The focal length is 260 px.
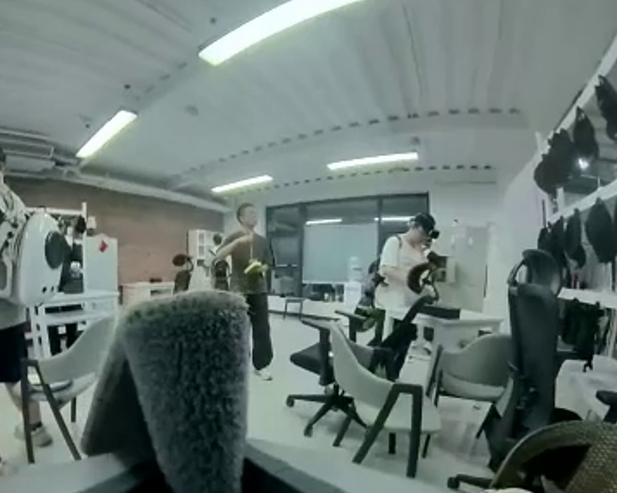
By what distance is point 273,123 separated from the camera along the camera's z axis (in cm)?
340.7

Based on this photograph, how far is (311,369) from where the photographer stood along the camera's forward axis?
154.4cm

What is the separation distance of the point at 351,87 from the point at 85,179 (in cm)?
390.8

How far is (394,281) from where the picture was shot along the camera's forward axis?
2.29 m

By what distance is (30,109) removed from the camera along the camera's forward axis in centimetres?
176.0

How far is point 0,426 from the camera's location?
595 millimetres

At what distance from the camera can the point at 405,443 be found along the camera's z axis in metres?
1.38

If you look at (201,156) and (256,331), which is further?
(201,156)

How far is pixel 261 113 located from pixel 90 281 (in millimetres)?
3289

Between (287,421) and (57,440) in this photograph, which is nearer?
(57,440)

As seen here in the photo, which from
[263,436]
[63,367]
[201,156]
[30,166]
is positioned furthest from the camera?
[201,156]

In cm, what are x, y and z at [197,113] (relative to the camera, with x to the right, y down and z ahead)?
(-120.3, -166.5, 290.9)

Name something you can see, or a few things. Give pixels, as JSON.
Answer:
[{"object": "grey cloth", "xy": [180, 383]}]

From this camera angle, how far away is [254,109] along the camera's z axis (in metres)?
3.04

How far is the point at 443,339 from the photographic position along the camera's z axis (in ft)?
5.52

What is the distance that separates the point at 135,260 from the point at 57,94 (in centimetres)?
316.1

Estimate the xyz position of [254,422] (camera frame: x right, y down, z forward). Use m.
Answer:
(-0.292, 1.157, 1.449)

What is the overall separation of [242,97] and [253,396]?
9.918ft
